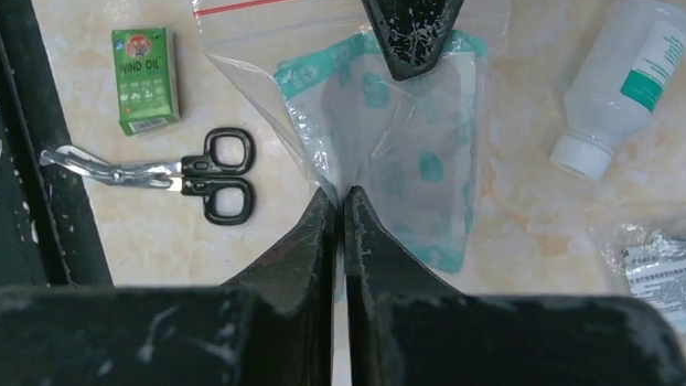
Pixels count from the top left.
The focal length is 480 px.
camera depth of the white bottle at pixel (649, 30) = 24.9 cm
required lateral move for the white bottle = Right
